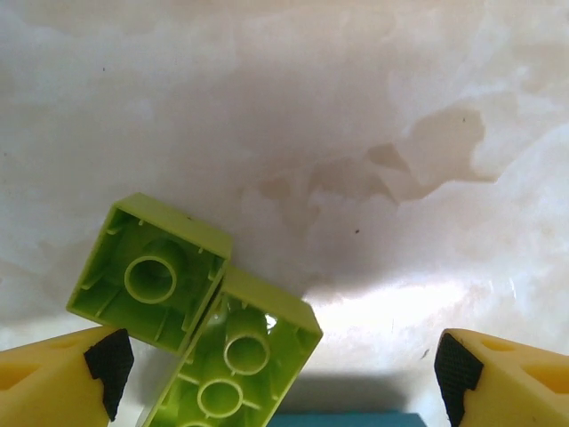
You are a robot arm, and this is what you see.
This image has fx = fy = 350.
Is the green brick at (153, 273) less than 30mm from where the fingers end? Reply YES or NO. NO
